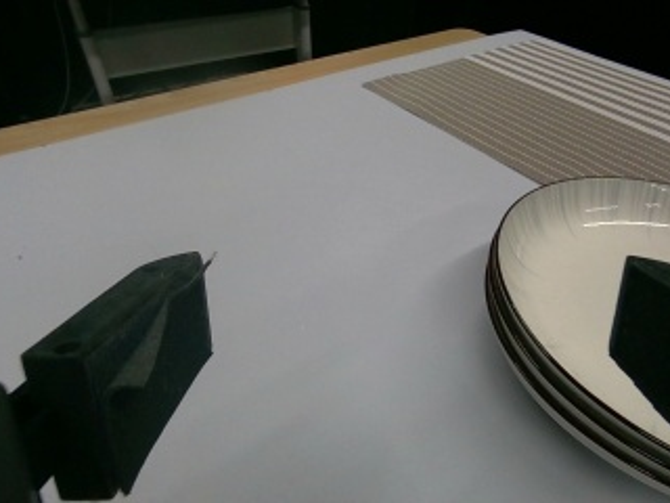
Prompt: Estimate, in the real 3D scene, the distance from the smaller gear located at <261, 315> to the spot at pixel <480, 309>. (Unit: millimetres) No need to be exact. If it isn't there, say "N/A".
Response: N/A

